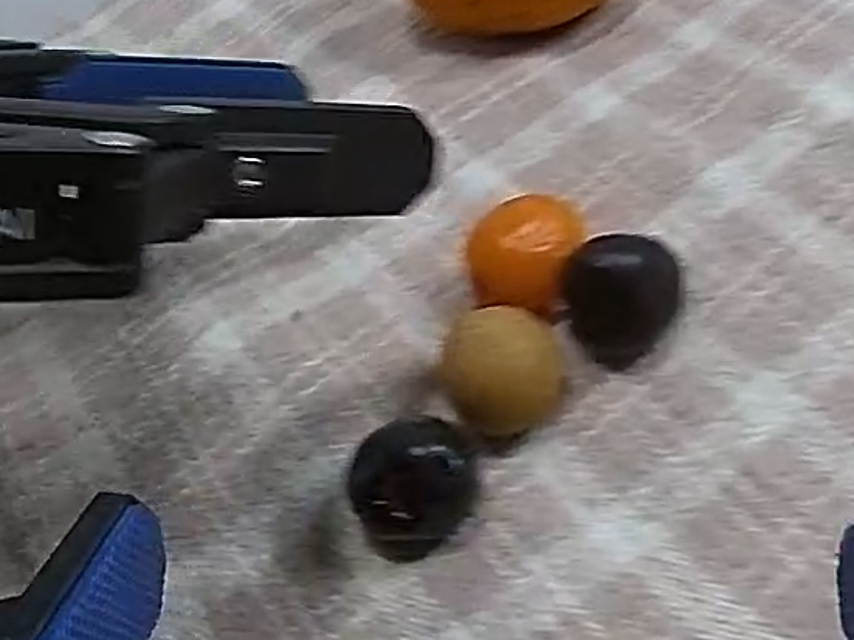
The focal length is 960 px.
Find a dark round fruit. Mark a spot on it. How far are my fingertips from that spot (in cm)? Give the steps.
Where the fingertips would meet: pixel (501, 519), depth ≈ 12.9 cm
Dark round fruit: pixel (620, 279), depth ≈ 18.8 cm
Forward = object depth − fingertip depth = 18.8 − 12.9 = 5.9 cm
Right of the fingertips ≈ 2.4 cm
Down from the fingertips ≈ -3.2 cm
Distance = √(forward² + right² + down²) = √(5.9² + 2.4² + (-3.2)²) = 7.1 cm
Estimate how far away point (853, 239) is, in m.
0.204
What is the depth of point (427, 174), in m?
0.167
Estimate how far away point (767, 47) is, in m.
0.251
